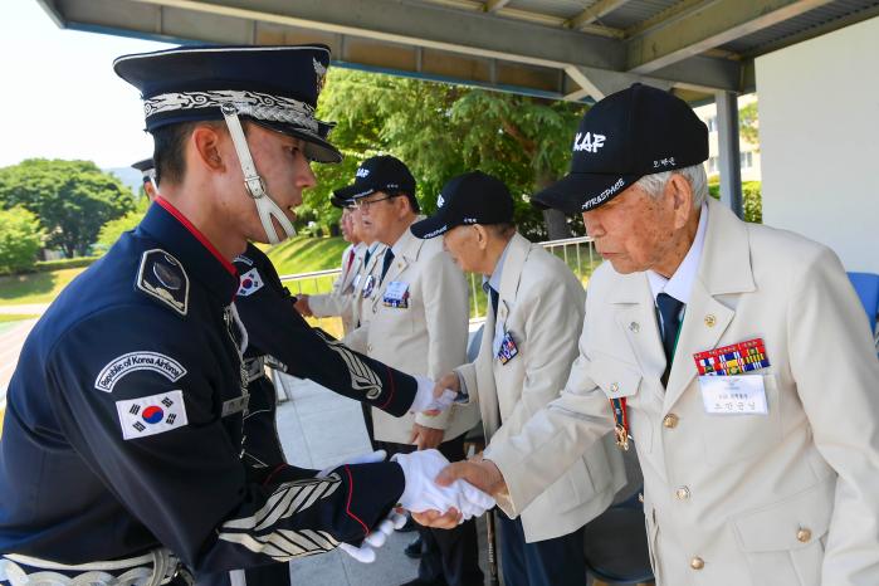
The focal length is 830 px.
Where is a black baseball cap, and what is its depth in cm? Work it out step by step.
Location: (626, 147)
Edges: (535, 203), (692, 108)
Size in the image = √((692 - 535)² + (203 - 108)²) = 184 px
Physical size ≈ 23.7 cm
Depth = focal length · physical size / size in the image = 830 · 23.7 / 184 = 106.9 cm
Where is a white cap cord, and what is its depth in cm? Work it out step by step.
Location: (255, 180)
Edges: (223, 105), (281, 240)
Size in the image = √((281 - 223)² + (240 - 105)²) = 147 px
Physical size ≈ 18.9 cm
Depth = focal length · physical size / size in the image = 830 · 18.9 / 147 = 106.7 cm
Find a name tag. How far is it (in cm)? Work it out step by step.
Location: (733, 395)
Edges: (702, 391), (765, 398)
Size in the image = √((765 - 702)² + (398 - 391)²) = 63 px
Physical size ≈ 8.0 cm
Depth = focal length · physical size / size in the image = 830 · 8.0 / 63 = 105.4 cm
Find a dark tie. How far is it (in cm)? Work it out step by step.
Location: (669, 327)
Edges: (665, 382), (668, 294)
Size in the image = √((668 - 665)² + (382 - 294)²) = 88 px
Physical size ≈ 12.4 cm
Depth = focal length · physical size / size in the image = 830 · 12.4 / 88 = 117.0 cm
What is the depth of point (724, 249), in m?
1.094
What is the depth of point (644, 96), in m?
1.074
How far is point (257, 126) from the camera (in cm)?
107.2
